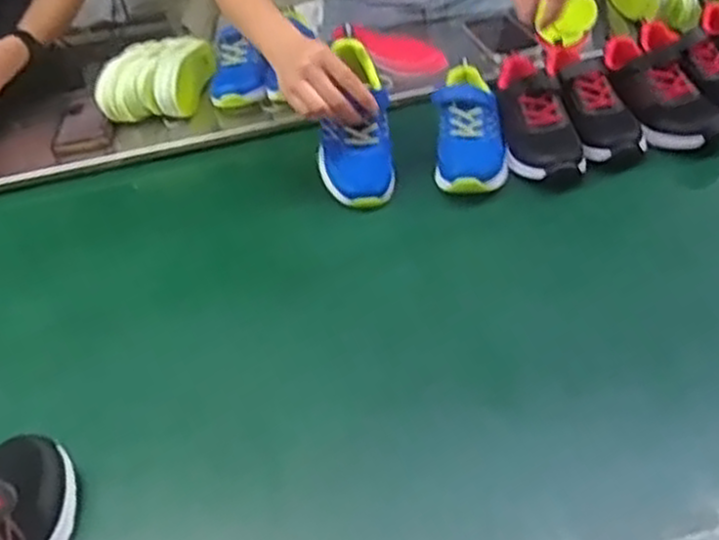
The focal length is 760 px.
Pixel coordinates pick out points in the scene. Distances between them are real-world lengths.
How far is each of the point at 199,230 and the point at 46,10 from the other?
513mm

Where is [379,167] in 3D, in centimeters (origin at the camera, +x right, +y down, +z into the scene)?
(2.6, -12.2, 88.0)

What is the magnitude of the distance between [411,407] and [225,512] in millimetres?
164

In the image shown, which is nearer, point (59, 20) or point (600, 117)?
point (600, 117)

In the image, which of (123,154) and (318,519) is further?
(123,154)

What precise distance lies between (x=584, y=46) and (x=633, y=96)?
0.20m

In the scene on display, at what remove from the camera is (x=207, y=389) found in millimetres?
705

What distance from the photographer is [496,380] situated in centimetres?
63.5

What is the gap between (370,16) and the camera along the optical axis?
1219mm

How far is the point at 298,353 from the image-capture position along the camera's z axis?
28.34 inches

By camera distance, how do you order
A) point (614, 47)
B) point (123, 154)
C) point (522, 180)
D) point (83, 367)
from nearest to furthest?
1. point (83, 367)
2. point (522, 180)
3. point (614, 47)
4. point (123, 154)

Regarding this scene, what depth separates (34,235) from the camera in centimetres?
90.4

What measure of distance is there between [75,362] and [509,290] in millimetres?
413

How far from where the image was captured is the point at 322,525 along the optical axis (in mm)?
581

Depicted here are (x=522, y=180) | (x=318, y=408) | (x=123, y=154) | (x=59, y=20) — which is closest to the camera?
(x=318, y=408)

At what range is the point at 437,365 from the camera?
67.5 centimetres

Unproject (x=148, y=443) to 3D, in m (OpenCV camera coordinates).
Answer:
(-0.172, 0.142, 0.671)

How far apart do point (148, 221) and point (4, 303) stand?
0.18 m

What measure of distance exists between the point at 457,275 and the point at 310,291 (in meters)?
0.15

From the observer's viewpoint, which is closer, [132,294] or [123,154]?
[132,294]

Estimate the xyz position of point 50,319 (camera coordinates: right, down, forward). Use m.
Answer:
(-0.299, 0.045, 0.791)

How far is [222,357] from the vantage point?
0.73 meters

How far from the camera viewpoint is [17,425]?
70.2 centimetres
